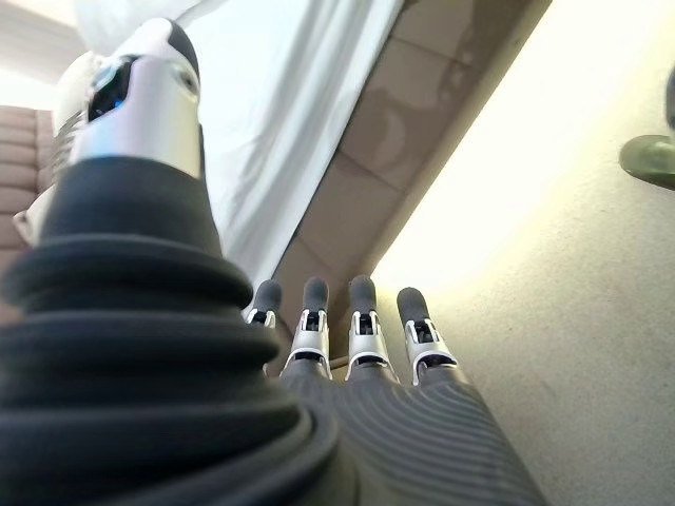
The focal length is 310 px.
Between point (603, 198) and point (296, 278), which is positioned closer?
point (603, 198)

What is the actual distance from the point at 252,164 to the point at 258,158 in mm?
17

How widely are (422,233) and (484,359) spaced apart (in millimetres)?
277

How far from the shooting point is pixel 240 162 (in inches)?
23.20

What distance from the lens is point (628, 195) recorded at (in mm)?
460

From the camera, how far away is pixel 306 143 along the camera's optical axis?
0.601 meters

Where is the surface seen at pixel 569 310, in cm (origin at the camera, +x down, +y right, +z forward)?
(8.5, 43.0, 50.9)

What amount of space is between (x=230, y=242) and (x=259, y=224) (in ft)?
0.247

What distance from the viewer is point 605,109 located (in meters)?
0.479

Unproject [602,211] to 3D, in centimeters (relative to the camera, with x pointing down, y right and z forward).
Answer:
(-7.4, 46.3, 48.2)

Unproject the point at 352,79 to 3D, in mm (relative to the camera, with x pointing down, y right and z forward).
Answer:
(-317, 82, 554)

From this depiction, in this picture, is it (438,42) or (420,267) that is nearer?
(438,42)

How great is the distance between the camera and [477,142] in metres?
0.571

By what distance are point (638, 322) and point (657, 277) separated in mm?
69

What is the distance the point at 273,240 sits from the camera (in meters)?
0.719

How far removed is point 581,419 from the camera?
0.490 metres

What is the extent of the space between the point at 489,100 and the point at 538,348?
42.3 centimetres

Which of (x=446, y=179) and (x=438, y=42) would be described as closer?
(x=438, y=42)

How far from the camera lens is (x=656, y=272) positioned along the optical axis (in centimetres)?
43.6

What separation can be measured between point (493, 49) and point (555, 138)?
0.204m

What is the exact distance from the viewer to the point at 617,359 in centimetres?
46.3
